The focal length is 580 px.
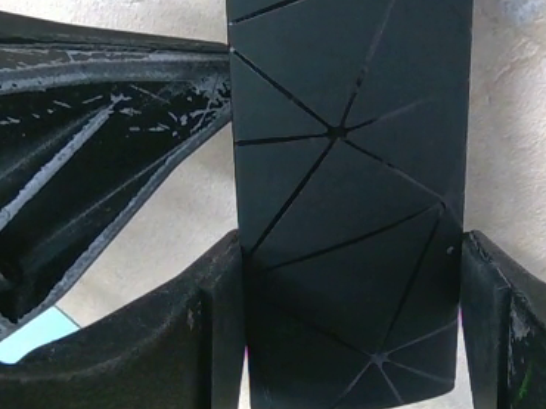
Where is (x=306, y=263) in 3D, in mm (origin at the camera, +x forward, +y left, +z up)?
(133, -8, -13)

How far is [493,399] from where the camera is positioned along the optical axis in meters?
0.104

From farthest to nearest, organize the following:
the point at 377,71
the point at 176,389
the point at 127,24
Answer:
1. the point at 127,24
2. the point at 377,71
3. the point at 176,389

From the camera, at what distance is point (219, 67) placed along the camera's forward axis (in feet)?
0.455

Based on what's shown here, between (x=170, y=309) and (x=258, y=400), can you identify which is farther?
(x=258, y=400)

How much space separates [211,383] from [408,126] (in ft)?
0.215

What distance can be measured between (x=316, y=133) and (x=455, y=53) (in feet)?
0.115

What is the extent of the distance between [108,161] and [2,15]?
0.121ft

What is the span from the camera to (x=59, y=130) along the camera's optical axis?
0.424ft

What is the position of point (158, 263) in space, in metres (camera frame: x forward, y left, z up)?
(0.216, 0.040, -0.021)

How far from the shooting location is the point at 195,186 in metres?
0.201

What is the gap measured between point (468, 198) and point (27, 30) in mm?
119

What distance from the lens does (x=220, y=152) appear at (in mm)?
193

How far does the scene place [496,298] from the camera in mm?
101

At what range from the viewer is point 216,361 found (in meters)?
0.107

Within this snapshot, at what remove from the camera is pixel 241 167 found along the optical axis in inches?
5.04

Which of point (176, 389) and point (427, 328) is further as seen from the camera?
point (427, 328)

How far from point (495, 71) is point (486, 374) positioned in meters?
0.083

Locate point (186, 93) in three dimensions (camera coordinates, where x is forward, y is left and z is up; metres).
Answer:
(0.138, 0.020, 0.026)

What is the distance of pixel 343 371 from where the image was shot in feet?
0.462

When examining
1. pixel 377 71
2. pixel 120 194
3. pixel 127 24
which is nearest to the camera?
pixel 377 71

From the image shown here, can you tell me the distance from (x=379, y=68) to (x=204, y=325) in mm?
63

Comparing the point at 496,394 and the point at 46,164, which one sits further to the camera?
the point at 46,164
